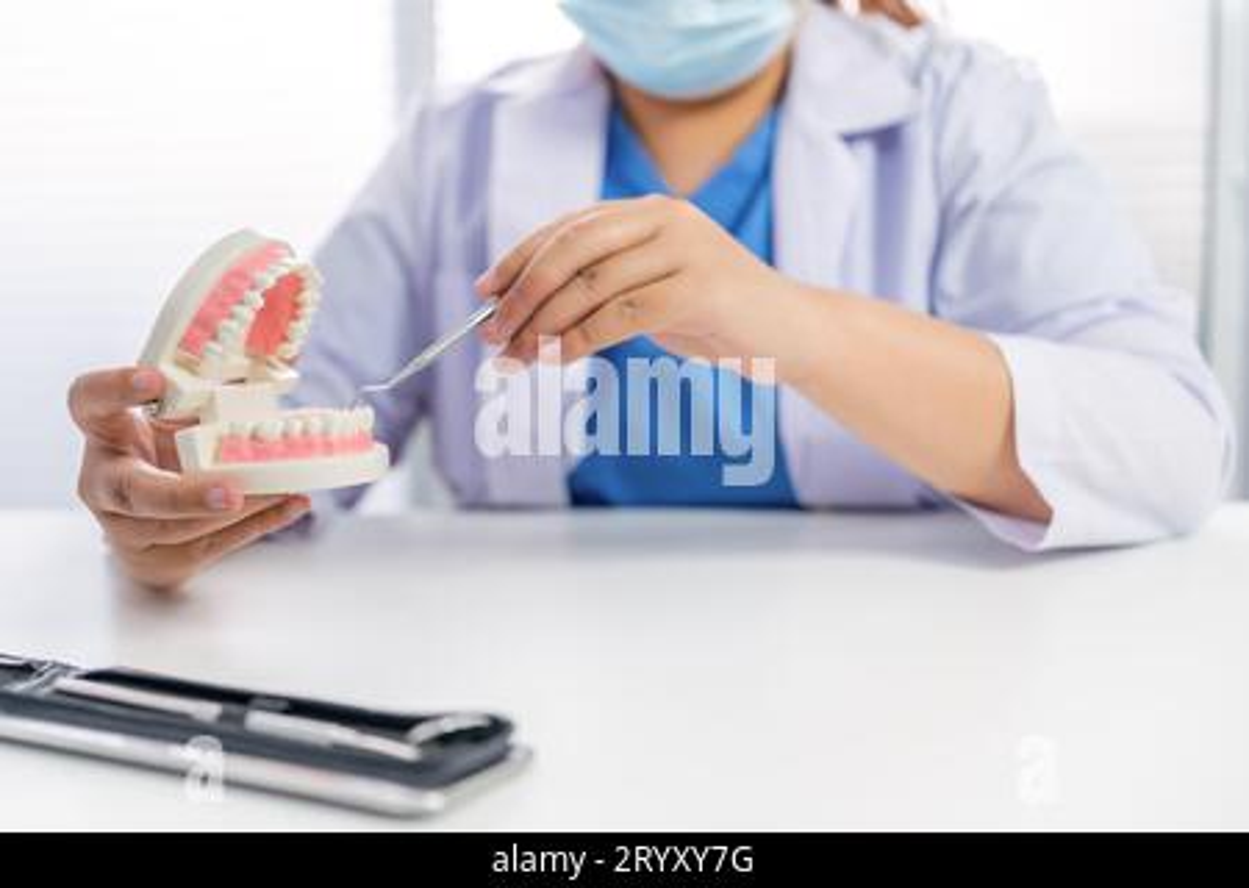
Query: Tell which is farther away: the dental instrument near (428, 353) or the blue scrub top.
Result: blue scrub top
Query: Verify: point (1103, 756) has smaller depth from the camera than point (1150, 511). True or false?
Result: true
Query: Estimate how far from the lens point (1047, 489) is. Report lengths in meters. Leave out the unit.
Result: 1.61
Query: Need depth of point (822, 148) from the camera. Report lengths in meters. Leave out the unit.
Result: 1.84
Query: Please compute the straight-line distance between the dental instrument near (428, 353) and point (1047, 489). Report lengths in meters. Leave out the unit.
Result: 0.43
Query: Measure the straight-line distance from point (1150, 511) to the blue scrub top near (695, 403). Report lengths in meters. Leave out the unit.
Result: 0.35
